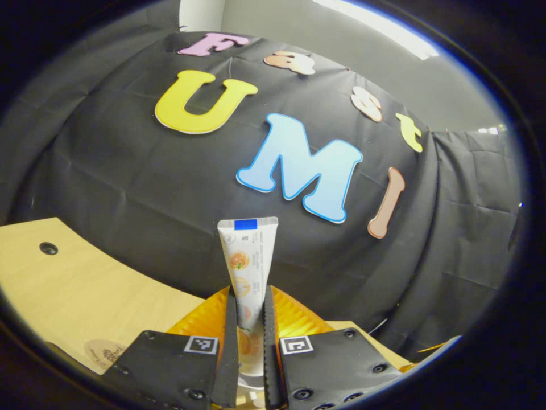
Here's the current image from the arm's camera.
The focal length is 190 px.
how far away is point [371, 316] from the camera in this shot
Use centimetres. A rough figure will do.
72
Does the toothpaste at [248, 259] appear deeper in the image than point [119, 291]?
no
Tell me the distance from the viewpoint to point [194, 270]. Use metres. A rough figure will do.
0.50
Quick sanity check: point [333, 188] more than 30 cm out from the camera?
yes
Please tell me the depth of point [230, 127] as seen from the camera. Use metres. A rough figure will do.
0.57
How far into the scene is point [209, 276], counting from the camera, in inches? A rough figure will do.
20
